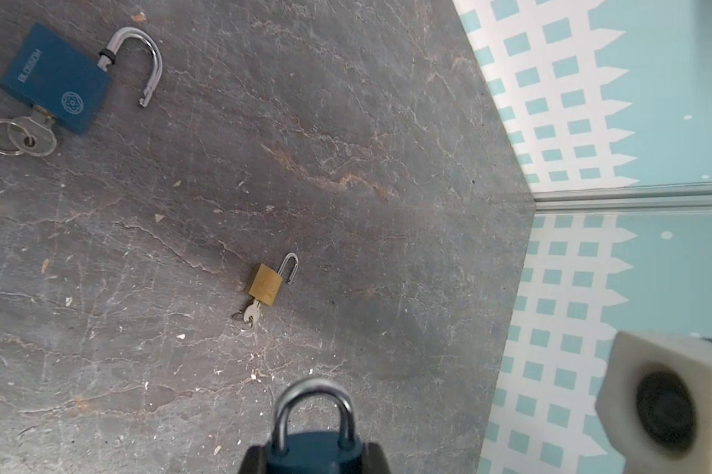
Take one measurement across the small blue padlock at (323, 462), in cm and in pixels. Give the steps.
True span ≈ 2.1 cm
Opposite edges: (266, 462), (360, 463)
Apparent span = √((360 − 266)² + (463 − 462)²) = 94 px
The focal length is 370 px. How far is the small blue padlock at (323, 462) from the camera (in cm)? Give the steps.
Depth = focal length × true span ÷ apparent span = 370 × 2.1 ÷ 94 = 8.3 cm
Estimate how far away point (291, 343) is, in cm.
32.2
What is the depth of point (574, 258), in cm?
72.2
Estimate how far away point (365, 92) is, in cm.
37.0
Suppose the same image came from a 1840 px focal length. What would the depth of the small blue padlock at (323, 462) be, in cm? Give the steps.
Depth = focal length × true span ÷ apparent span = 1840 × 2.1 ÷ 94 = 41.1 cm
